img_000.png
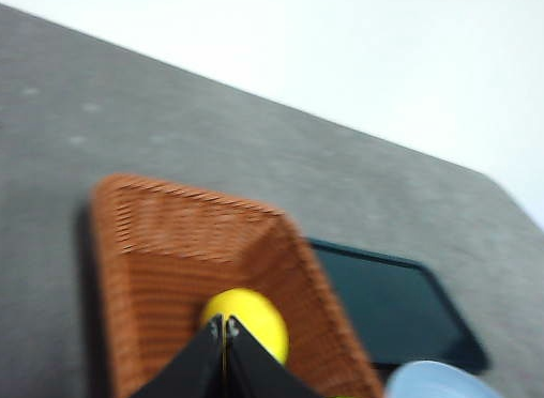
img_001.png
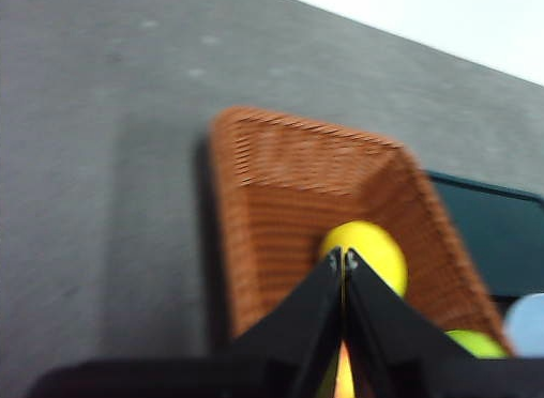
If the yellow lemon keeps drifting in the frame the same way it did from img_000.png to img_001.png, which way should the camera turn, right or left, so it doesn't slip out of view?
Right
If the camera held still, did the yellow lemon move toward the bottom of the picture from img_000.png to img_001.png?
No
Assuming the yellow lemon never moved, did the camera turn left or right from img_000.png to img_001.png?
Left
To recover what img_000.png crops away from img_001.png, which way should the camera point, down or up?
Down
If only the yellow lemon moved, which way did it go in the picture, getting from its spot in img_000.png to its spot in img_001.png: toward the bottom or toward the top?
Toward the top
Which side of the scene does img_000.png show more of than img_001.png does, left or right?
Right
